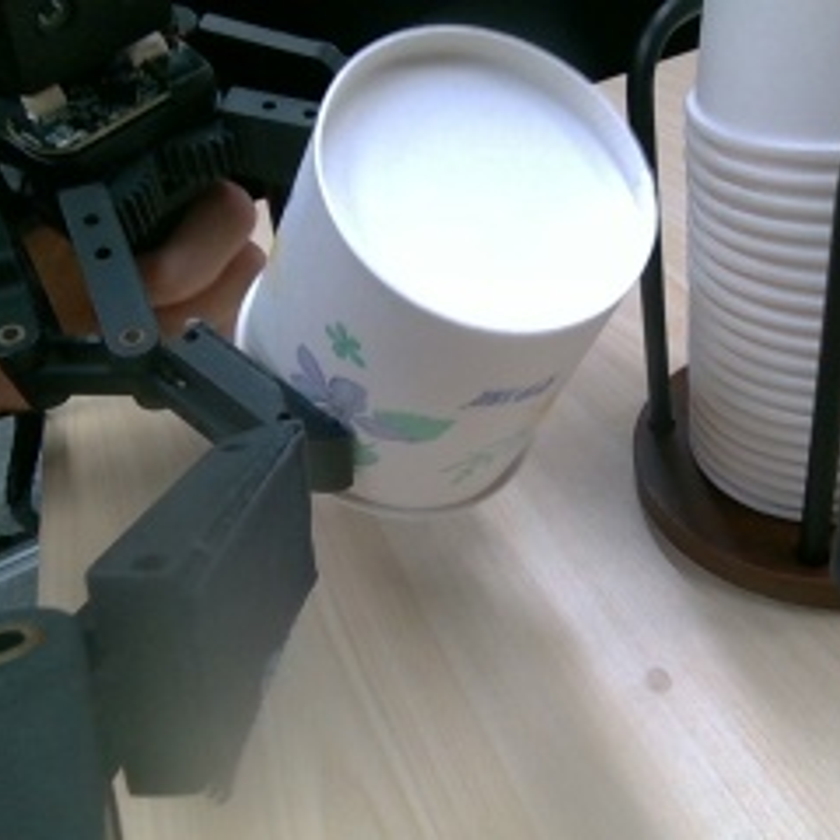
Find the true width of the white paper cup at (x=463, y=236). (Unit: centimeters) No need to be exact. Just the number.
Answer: 5
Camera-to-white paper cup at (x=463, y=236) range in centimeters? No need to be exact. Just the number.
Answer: 11
